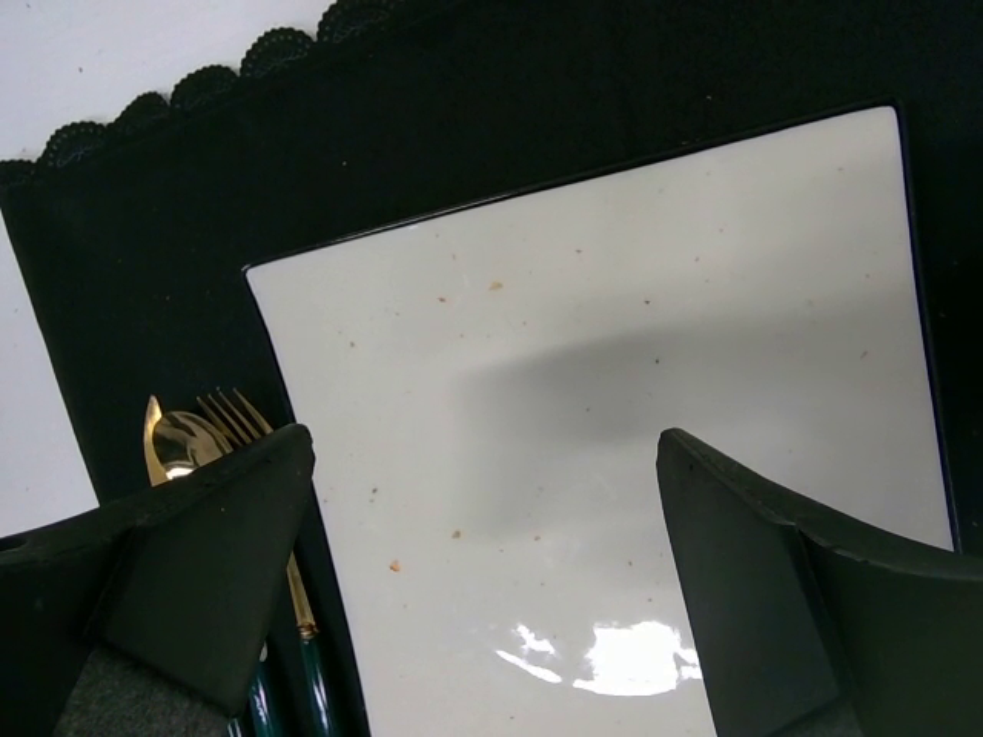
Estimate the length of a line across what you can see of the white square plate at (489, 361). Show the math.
Real span ≈ 21.0 cm
Edges: (329, 536), (928, 386)
Span in the image = √((928 − 329)² + (536 − 386)²) = 617 px
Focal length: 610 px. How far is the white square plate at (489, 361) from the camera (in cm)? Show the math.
Distance = focal length × real span / span in the image = 610 × 21.0 / 617 = 20.8 cm
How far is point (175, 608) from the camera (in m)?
0.090
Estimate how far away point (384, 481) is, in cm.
22.7
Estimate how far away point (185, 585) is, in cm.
9.2
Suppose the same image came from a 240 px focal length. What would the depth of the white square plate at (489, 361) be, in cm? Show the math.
Distance = focal length × real span / span in the image = 240 × 21.0 / 617 = 8.2 cm
